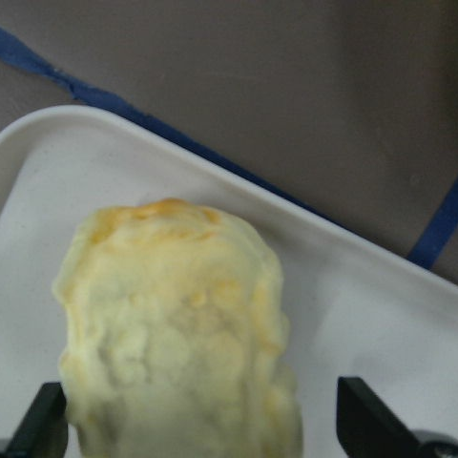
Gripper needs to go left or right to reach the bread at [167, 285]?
Left!
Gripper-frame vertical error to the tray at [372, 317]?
Shift 2.5cm up.
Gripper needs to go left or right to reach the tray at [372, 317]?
Right!
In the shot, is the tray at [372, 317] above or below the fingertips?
In the shot, the tray at [372, 317] is above the fingertips.
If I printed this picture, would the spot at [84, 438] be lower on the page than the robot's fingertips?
Yes.
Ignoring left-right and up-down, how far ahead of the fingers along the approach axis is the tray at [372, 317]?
Close to 0.6cm.
